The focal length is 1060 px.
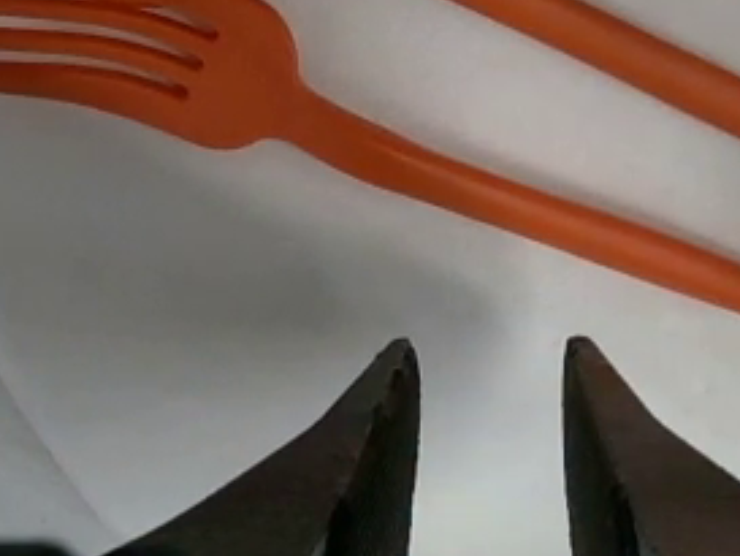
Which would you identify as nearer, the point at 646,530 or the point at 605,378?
the point at 646,530

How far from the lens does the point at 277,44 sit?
13.0 cm

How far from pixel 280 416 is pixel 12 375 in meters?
0.04

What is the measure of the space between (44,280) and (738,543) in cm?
9.7

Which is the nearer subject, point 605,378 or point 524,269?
point 605,378

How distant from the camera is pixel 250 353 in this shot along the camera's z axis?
153mm

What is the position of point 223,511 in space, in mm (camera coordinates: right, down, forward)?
(-12, 19, 90)

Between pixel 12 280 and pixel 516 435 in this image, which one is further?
pixel 516 435

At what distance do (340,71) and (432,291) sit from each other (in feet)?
0.12

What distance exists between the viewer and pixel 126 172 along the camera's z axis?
0.14 meters

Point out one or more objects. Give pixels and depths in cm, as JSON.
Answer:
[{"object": "orange fork", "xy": [166, 61], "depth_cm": 12.9}, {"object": "white paper napkin", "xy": [302, 278], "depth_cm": 14.9}]

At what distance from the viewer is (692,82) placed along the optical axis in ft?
0.47

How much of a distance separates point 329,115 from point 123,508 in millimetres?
68

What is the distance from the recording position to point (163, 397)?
15.4 cm

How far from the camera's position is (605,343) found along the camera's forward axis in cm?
16.6

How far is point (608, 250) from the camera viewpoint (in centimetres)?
15.4

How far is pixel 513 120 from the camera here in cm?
14.5

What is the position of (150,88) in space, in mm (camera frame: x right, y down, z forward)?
(-26, -23, 131)
